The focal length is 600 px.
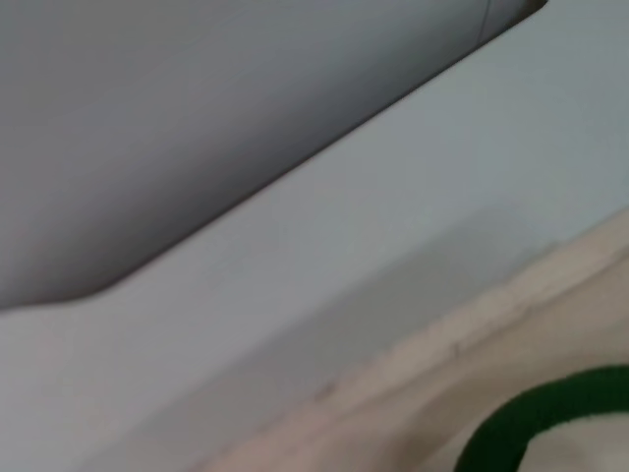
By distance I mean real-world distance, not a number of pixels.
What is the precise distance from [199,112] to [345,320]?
11.5 centimetres

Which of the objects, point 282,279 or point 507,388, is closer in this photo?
point 507,388

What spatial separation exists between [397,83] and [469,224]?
0.115 metres

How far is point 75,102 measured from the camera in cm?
22.1

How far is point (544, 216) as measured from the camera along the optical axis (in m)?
0.296

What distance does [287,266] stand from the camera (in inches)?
11.37

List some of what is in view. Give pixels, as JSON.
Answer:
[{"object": "green handle", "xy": [541, 419]}]

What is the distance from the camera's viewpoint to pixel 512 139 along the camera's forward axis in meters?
0.319

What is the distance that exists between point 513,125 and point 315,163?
0.356ft

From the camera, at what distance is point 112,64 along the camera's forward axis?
0.724 ft

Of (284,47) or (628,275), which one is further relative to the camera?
(284,47)

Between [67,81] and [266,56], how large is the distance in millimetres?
93

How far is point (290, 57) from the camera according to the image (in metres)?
0.284

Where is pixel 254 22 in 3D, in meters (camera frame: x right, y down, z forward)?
(-0.023, -0.091, 0.252)

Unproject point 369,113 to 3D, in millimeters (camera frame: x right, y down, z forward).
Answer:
(37, -77, 368)

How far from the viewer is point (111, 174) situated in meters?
0.260

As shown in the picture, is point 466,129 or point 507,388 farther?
point 466,129

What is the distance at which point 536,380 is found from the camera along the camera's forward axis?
8.20 inches
